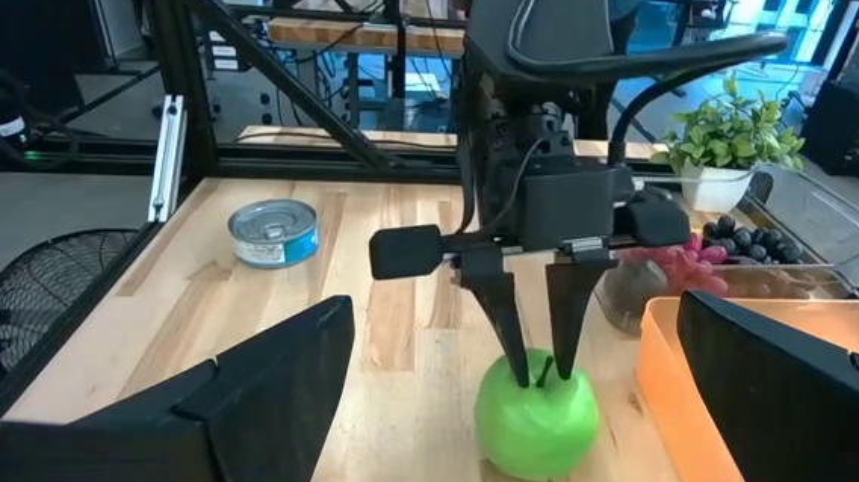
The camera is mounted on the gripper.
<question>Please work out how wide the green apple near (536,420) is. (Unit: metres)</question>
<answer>roughly 0.076 metres</answer>
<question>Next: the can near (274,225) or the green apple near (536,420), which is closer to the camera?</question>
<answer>It looks like the green apple is nearer.</answer>
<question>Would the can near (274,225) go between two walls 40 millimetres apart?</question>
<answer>No</answer>
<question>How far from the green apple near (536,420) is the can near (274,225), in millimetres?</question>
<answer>My estimate is 341 millimetres.</answer>
